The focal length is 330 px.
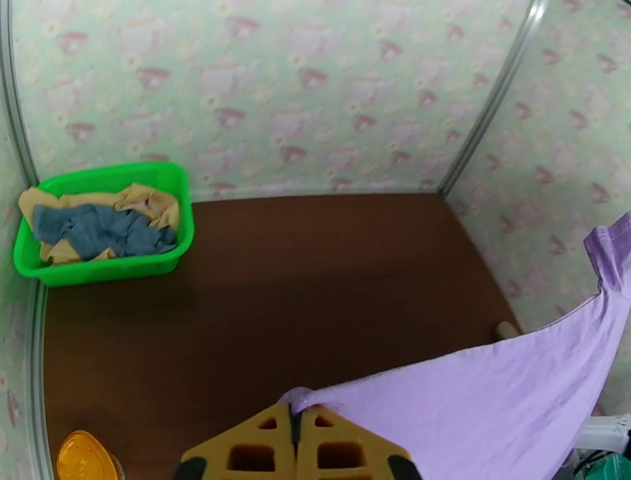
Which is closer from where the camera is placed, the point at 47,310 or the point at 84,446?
the point at 84,446

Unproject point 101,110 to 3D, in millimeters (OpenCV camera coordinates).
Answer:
(-388, -271, 515)

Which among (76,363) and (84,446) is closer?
(84,446)

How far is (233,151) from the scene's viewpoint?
71.1cm

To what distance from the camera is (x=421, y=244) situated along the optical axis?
819mm

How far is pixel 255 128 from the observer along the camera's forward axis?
68.3cm

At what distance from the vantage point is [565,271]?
0.66 meters

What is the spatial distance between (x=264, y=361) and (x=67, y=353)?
0.36 meters

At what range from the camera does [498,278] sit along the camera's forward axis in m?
0.88

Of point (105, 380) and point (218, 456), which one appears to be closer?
point (218, 456)

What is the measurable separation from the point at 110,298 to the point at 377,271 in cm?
56.0

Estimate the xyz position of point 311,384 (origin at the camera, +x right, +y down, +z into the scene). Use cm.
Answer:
(1.9, 23.1, 53.5)

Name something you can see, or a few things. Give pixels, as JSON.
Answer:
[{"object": "purple shirt", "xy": [489, 395]}]

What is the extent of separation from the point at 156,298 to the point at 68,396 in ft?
0.85

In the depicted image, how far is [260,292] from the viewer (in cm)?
63.0

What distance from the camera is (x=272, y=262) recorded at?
68.0 centimetres

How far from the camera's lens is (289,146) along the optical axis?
0.75m

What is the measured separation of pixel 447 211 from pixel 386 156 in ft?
0.88
